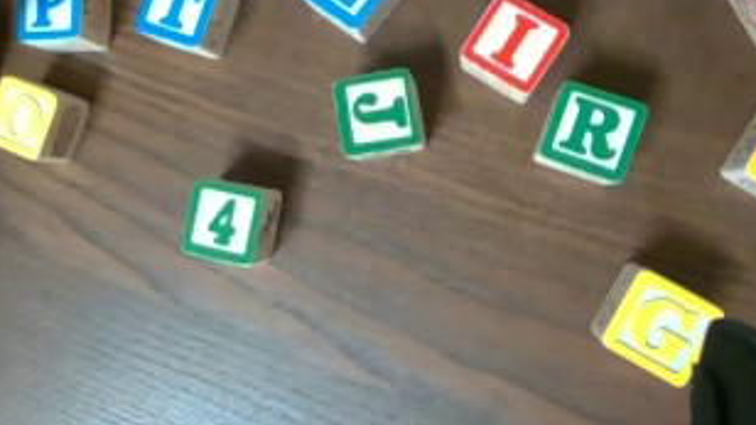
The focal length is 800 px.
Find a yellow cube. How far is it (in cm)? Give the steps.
Location: (651, 323)
Edge pixels: (635, 362), (676, 286)
Size in pixels = sqrt((676 - 635)^2 + (362 - 286)^2) = 86 px
Actual size ≈ 2.9 cm
Distance from the camera = focal length * actual size / size in pixels = 800 * 2.9 / 86 = 27.0 cm
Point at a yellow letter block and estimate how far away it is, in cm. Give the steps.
Location: (35, 121)
Edge pixels: (22, 157), (47, 88)
Size in pixels = sqrt((47 - 22)^2 + (157 - 88)^2) = 73 px
Actual size ≈ 3.2 cm
Distance from the camera = focal length * actual size / size in pixels = 800 * 3.2 / 73 = 35.1 cm
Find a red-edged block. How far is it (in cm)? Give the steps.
Location: (514, 45)
Edge pixels: (489, 85), (536, 7)
Size in pixels = sqrt((536 - 489)^2 + (85 - 7)^2) = 91 px
Actual size ≈ 3.3 cm
Distance from the camera = focal length * actual size / size in pixels = 800 * 3.3 / 91 = 29.0 cm
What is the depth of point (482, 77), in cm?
30.6
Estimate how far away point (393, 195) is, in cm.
32.8
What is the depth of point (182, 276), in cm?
34.8
